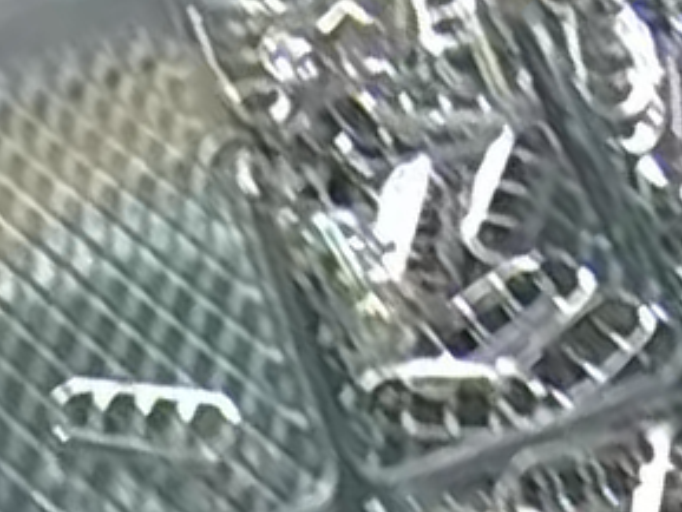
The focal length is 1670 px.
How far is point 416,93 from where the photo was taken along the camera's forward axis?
0.530 metres

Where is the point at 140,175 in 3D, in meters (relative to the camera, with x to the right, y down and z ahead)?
(-0.063, -0.026, 0.539)

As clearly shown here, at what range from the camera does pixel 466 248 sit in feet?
1.645

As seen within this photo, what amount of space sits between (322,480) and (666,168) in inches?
5.43

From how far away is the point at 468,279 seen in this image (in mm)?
496

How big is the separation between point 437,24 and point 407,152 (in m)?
0.050

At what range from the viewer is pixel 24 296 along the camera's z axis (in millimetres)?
517

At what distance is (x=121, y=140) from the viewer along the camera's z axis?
1.793 feet

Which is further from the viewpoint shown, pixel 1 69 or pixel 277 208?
pixel 1 69

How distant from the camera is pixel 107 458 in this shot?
1.598 feet

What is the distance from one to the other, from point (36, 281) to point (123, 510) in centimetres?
8.2

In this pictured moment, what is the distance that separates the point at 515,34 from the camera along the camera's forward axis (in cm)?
53.2

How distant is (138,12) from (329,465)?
175 mm

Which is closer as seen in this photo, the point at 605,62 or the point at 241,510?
the point at 241,510

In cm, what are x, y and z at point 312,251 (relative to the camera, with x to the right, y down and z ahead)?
(-0.8, -0.2, 50.3)

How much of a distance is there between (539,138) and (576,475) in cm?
11.4

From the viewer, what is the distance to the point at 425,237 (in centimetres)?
49.6

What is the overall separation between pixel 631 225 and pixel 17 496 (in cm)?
19.2

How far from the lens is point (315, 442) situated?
481 mm

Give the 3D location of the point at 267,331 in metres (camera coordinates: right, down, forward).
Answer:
(-0.021, 0.022, 0.500)
